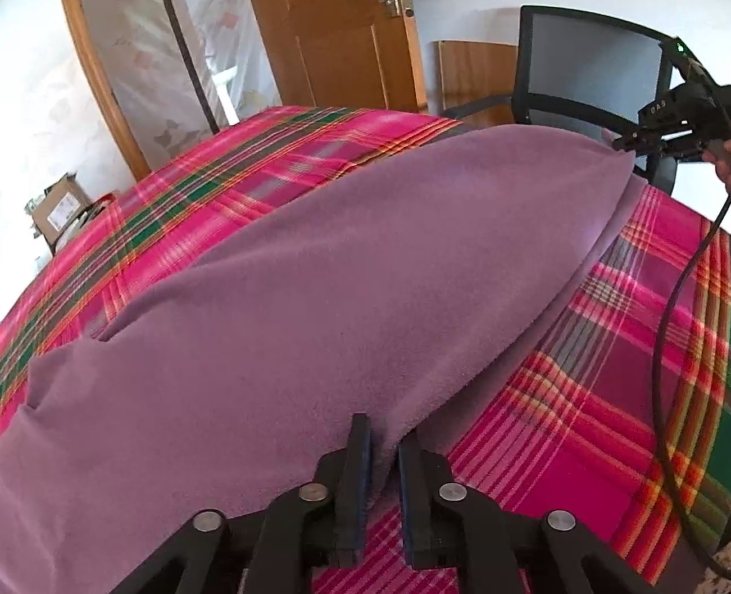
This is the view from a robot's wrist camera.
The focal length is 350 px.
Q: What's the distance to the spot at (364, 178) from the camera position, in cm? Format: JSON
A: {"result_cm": 21.6}
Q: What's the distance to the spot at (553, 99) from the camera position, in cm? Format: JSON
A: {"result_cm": 73.2}
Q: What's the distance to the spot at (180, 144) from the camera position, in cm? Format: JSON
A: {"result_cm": 138.4}
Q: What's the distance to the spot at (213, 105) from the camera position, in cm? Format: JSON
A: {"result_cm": 140.5}
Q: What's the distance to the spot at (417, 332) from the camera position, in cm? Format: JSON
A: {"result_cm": 14.6}
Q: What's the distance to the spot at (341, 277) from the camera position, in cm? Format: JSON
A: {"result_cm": 17.3}
